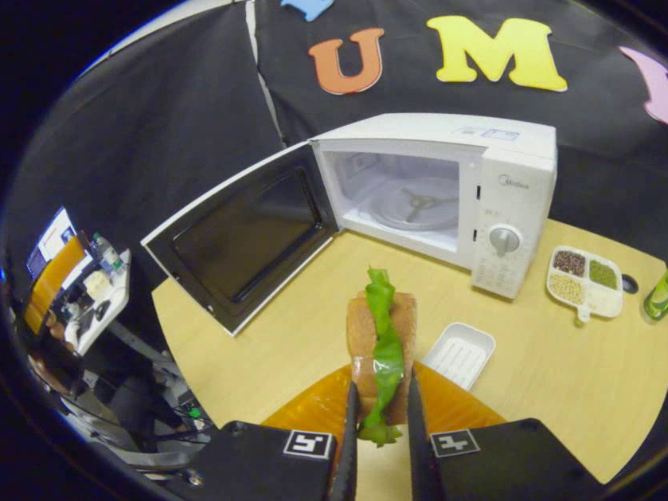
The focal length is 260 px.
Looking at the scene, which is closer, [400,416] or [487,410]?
[487,410]

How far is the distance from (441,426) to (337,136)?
474 mm

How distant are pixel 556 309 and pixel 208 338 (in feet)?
2.10

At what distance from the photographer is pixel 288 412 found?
0.09 meters

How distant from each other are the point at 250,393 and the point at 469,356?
32.6cm

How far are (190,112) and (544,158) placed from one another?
123.5 centimetres

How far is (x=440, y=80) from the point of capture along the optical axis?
19.00 inches

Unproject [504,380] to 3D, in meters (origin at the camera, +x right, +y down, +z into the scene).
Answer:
(0.211, 0.188, 0.229)

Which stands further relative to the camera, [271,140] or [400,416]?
[271,140]

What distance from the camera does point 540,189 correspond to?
0.20 meters

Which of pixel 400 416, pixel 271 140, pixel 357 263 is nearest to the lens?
pixel 400 416

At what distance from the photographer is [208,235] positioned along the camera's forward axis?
1.246 ft

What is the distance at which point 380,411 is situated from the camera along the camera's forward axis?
0.09m

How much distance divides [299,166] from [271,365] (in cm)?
40.1

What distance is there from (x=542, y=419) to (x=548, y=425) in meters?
0.01

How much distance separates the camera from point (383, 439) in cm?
8.9

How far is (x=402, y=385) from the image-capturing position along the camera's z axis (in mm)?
102

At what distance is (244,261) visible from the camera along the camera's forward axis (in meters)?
0.45

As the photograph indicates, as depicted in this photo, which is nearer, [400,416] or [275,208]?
[400,416]

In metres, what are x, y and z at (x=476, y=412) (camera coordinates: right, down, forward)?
(0.054, 0.074, 0.070)

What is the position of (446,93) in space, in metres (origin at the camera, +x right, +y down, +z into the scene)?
(0.269, -0.482, 0.502)

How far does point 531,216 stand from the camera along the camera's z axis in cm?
22.4

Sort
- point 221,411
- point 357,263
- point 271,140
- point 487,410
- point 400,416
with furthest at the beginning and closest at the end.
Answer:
point 271,140 → point 357,263 → point 221,411 → point 400,416 → point 487,410
